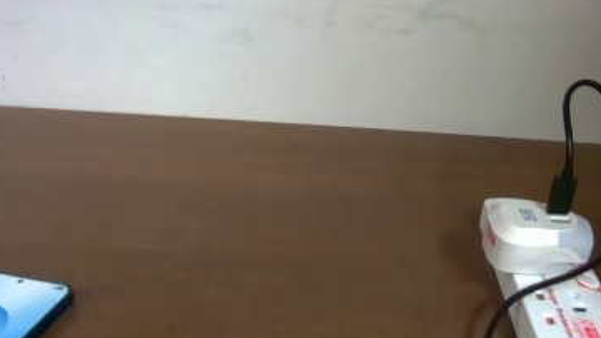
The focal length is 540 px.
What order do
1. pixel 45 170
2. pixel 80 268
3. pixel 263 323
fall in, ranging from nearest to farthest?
pixel 263 323 → pixel 80 268 → pixel 45 170

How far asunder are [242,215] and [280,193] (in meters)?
0.05

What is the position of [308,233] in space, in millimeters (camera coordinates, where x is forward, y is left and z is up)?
(434, -8, -52)

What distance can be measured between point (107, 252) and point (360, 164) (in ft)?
0.83

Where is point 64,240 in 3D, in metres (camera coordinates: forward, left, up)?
(0.421, 0.175, -0.054)

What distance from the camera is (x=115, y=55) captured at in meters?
0.61

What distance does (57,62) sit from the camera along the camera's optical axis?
2.033 feet

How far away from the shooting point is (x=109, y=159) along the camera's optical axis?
1.771 ft

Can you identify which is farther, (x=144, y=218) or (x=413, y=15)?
(x=413, y=15)

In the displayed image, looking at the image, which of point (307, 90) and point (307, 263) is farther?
point (307, 90)

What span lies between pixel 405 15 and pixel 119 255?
14.33 inches

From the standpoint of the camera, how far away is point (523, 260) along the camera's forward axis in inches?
13.46

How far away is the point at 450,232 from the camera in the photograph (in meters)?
0.44

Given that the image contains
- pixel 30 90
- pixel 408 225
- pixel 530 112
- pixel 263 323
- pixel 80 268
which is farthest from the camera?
pixel 30 90

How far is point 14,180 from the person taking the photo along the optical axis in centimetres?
50.0

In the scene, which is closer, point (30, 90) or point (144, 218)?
point (144, 218)

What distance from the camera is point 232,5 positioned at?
1.883 ft

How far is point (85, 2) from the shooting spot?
0.59 metres

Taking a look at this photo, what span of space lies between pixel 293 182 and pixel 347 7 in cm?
19.6

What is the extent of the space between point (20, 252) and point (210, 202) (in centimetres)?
14.4

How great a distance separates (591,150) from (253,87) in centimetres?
39.4

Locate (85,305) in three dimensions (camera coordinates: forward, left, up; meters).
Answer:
(0.358, 0.136, -0.088)

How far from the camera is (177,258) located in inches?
15.88
